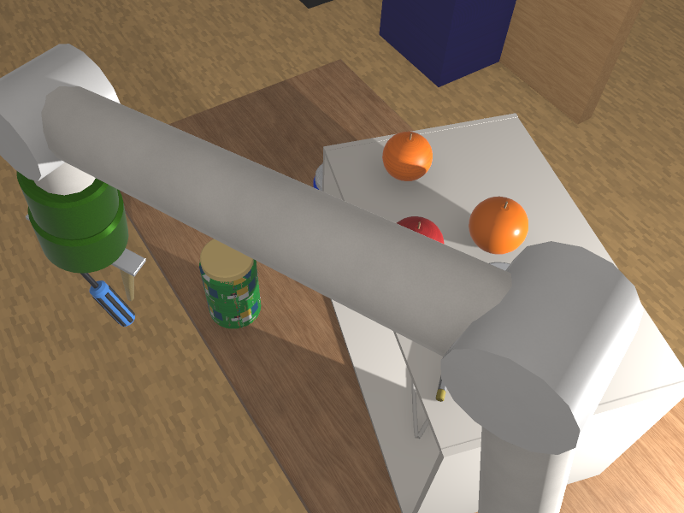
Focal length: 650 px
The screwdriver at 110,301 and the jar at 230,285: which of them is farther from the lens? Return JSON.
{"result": "jar"}
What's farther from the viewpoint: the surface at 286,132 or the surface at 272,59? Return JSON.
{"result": "surface at 272,59"}
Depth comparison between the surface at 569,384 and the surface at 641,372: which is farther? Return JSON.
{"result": "surface at 641,372"}
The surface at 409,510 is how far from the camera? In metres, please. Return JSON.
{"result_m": 0.908}
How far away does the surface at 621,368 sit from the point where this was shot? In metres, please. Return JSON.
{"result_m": 0.729}
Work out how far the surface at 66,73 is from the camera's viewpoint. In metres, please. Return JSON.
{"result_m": 0.442}
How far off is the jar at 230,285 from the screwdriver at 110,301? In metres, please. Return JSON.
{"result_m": 0.246}
